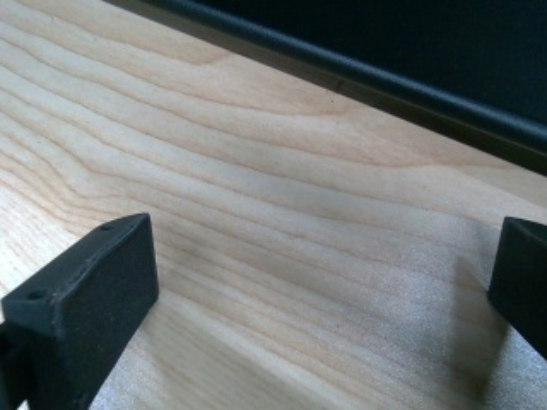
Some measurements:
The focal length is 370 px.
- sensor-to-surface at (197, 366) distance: 4.7 inches
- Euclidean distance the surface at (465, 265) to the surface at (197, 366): 3.6 inches
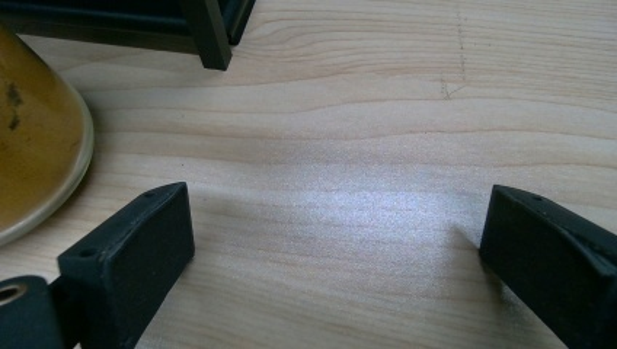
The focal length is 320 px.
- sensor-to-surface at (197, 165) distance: 6.2 inches
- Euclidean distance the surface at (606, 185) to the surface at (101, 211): 8.9 inches
